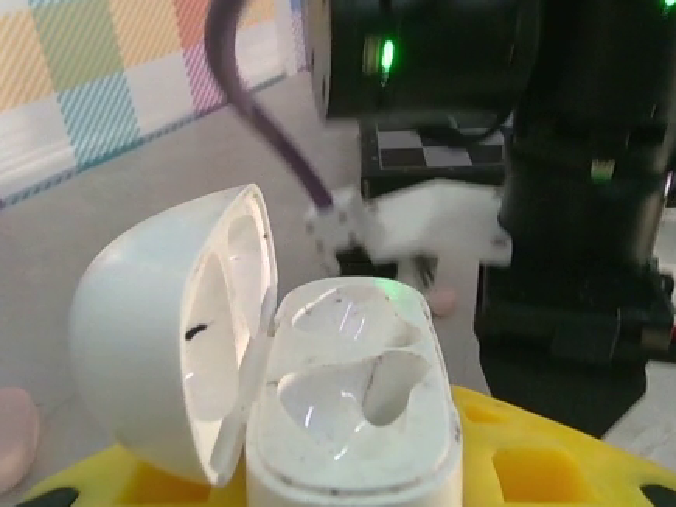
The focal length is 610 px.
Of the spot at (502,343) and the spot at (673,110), the spot at (673,110) is higher.
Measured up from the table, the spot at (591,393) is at 4.4 inches.
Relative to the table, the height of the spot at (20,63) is 4.6 inches.
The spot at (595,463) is 9.0 inches above the table.
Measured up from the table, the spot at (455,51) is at 9.3 inches.
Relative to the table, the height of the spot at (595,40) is 9.2 inches.
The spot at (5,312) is 0.0 inches above the table.
